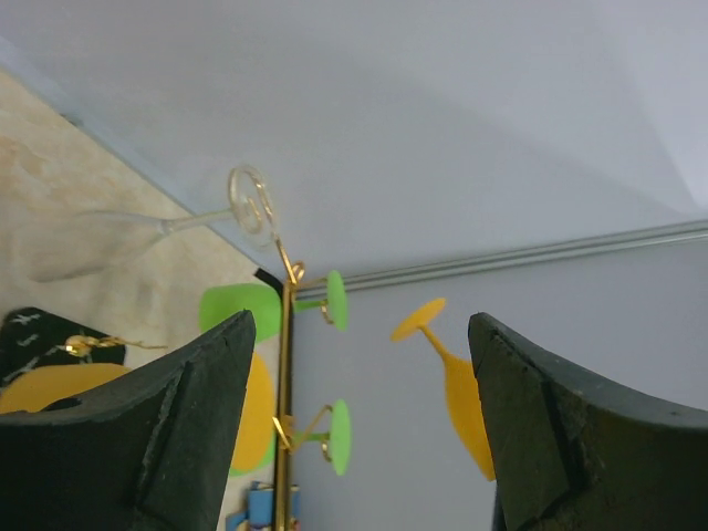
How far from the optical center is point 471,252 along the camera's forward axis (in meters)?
0.98

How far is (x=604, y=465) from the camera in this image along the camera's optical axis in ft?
0.21

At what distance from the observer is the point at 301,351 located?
1.05 m

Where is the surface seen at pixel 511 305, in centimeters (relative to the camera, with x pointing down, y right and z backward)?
(8.7, 33.4, -95.0)

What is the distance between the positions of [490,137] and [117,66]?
49.6cm

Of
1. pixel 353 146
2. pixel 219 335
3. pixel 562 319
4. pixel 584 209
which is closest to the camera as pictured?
pixel 219 335

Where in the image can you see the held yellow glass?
[459, 387]

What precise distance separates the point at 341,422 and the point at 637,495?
427 mm

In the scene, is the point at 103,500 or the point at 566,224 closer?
the point at 103,500

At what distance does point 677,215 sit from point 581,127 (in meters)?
0.42

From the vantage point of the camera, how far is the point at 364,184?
727mm

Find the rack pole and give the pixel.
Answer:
[285,376]

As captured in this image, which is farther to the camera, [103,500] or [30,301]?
[30,301]

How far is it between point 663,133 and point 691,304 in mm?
403

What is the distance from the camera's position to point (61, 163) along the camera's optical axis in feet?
1.66

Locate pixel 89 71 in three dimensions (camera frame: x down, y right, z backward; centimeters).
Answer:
(-23.0, -31.9, -50.4)

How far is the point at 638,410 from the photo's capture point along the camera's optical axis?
65 millimetres

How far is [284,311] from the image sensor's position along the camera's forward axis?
1.321 feet

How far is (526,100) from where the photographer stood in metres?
0.57
